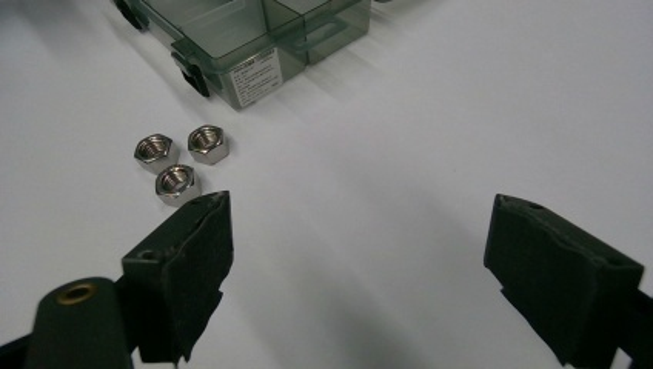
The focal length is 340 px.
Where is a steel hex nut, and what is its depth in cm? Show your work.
Pixel: (207, 139)
Endpoints: (189, 152), (225, 137)
Span in pixels = √((225 - 189)² + (152 - 137)²) = 39 px
True span ≈ 2.2 cm
Distance from the camera = focal length × true span / span in pixels = 340 × 2.2 / 39 = 19.2 cm
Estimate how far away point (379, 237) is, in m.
0.165
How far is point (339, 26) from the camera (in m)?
0.224
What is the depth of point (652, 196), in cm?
16.6
